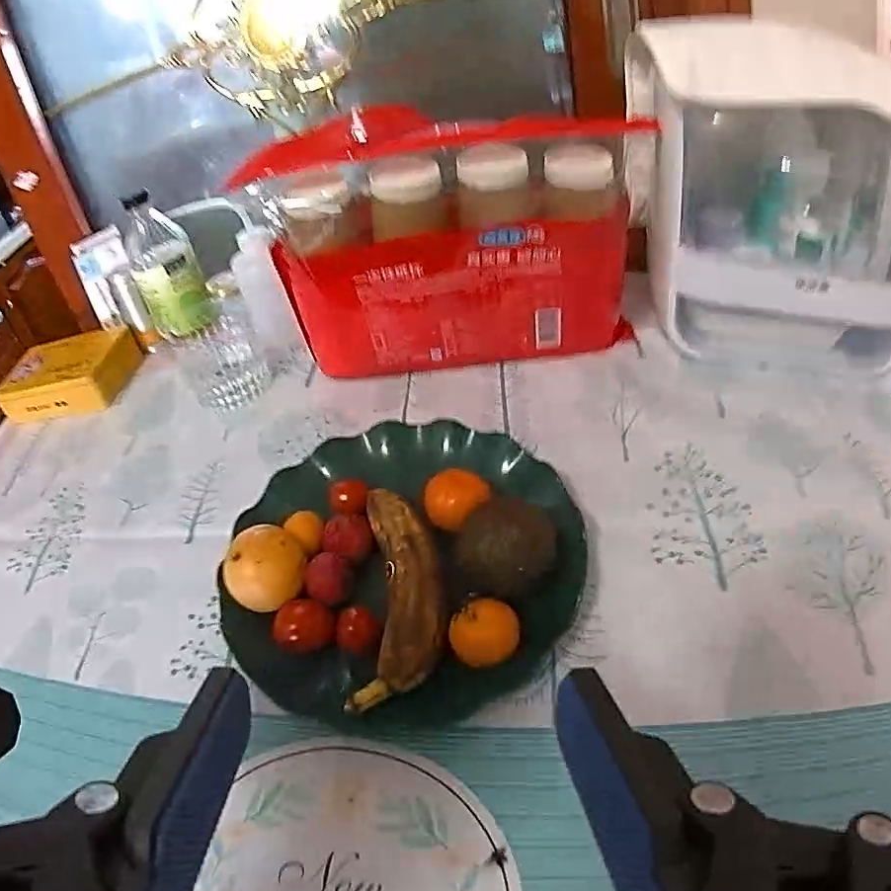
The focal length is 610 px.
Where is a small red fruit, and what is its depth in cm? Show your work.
Location: (303, 626)
Endpoints: (273, 625), (334, 625)
Size in pixels = 334 - 273 = 61 px
Physical size ≈ 3.8 cm
Distance = focal length × physical size / size in pixels = 610 × 3.8 / 61 = 38.0 cm
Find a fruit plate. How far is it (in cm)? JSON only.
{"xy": [397, 457], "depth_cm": 45.1}
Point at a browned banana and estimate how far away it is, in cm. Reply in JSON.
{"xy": [413, 626], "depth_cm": 33.3}
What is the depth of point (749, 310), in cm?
42.9
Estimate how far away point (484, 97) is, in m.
0.509
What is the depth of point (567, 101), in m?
0.499
